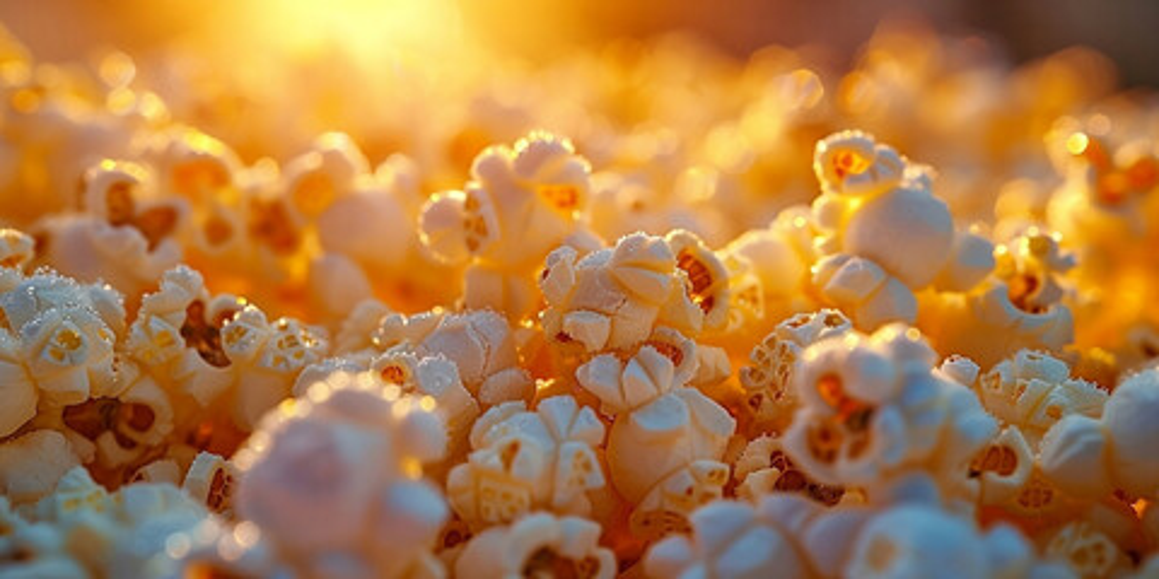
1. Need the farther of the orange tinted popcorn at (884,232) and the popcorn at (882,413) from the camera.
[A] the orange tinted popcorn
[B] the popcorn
A
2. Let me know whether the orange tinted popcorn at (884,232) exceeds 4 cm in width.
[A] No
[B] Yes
A
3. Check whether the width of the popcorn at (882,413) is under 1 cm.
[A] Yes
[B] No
B
